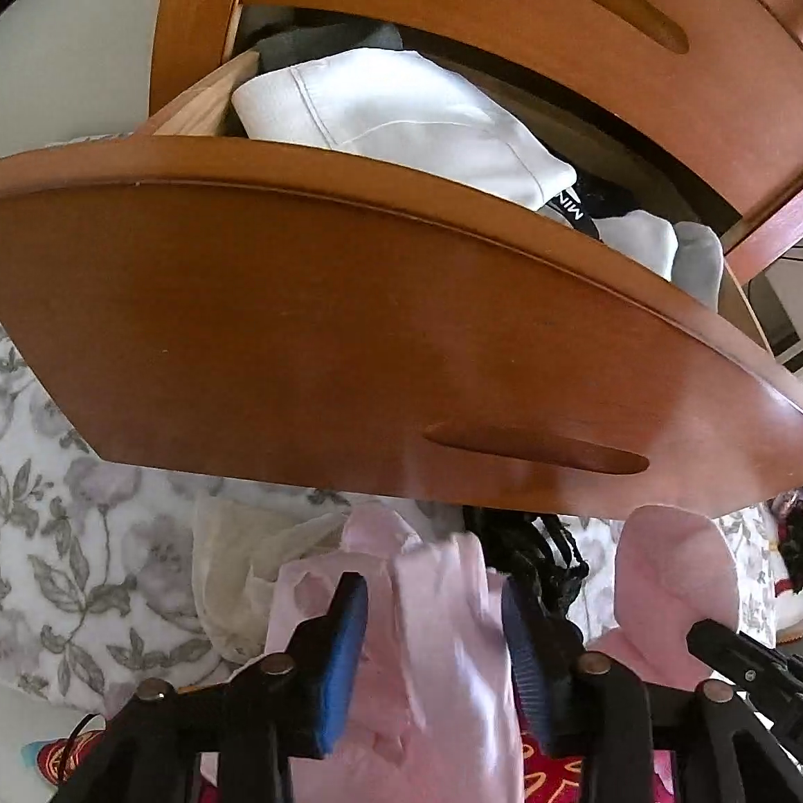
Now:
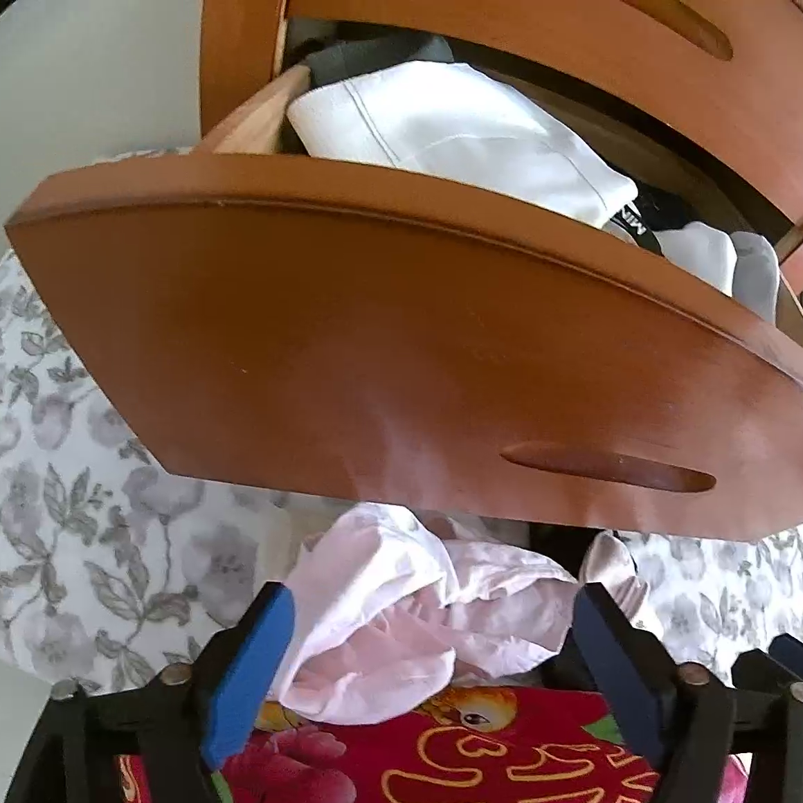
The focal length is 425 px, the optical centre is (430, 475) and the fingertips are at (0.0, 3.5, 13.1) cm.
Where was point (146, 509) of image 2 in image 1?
[85, 499]
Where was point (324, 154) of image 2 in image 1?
[261, 136]
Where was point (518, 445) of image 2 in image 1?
[442, 425]
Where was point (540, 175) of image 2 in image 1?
[478, 159]
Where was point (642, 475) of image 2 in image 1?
[573, 457]
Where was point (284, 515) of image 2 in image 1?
[218, 503]
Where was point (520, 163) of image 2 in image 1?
[459, 147]
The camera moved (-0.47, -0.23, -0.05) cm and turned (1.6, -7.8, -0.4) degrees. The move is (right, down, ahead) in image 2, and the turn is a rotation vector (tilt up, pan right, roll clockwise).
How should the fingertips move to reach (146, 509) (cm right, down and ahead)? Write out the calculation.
Same point in image 1: (85, 499)
Lens distortion: too large to triangulate
Estimated depth: about 26.6 cm
Right of the camera: about -21.3 cm
Down from the camera: about 2.5 cm
Offset = (right, down, depth) - fingertips = (-21.3, 2.5, 26.6) - (0.0, 3.5, 13.1) = (-21.3, -1.0, 13.5) cm
Between the fingers? no
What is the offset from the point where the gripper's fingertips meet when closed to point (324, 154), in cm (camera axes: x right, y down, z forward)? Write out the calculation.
Same point in image 1: (261, 136)
Lens distortion: too large to triangulate
Estimated depth: about 14.9 cm
Right of the camera: about -4.9 cm
Down from the camera: about -14.7 cm
Offset = (right, down, depth) - fingertips = (-4.9, -14.7, 14.9) - (0.0, 3.5, 13.1) = (-4.9, -18.2, 1.8) cm
Between the fingers? no
